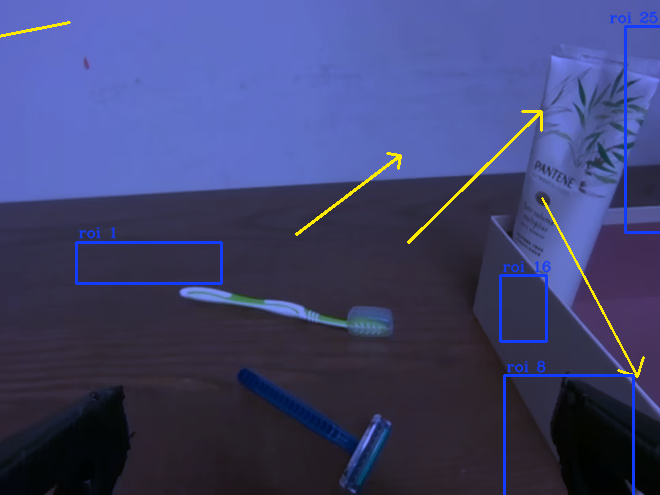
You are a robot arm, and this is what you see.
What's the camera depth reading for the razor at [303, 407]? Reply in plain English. I'd estimate 28.9 cm.
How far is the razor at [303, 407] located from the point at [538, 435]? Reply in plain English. About 15.0 cm, straight-line.
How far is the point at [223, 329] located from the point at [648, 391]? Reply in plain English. Estimated: 31.6 cm.
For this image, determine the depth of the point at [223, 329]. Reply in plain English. Close to 36.7 cm.
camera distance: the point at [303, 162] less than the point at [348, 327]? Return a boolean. False
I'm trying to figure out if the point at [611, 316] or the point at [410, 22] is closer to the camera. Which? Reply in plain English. The point at [611, 316] sits closer.
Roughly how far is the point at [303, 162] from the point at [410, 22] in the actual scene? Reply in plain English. ~21.6 cm
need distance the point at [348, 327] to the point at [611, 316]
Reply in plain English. About 22.3 cm.
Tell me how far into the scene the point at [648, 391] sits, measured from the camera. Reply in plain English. The point at [648, 391] sits about 30.6 cm away.
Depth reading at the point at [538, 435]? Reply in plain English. About 27.9 cm.
